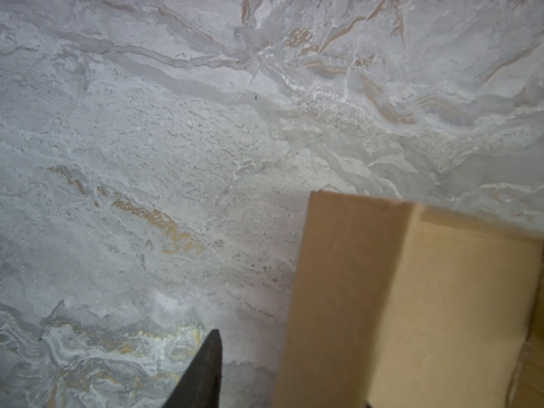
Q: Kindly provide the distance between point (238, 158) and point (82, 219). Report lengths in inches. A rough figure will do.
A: roughly 5 in
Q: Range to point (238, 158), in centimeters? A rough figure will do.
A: I'd say 17 cm.
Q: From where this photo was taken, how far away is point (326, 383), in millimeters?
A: About 65 mm from the camera.
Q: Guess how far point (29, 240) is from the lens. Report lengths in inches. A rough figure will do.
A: The camera is 6 in from point (29, 240).
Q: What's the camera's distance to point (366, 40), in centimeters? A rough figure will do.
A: Roughly 20 cm from the viewpoint.
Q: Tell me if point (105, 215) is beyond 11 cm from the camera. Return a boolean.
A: True
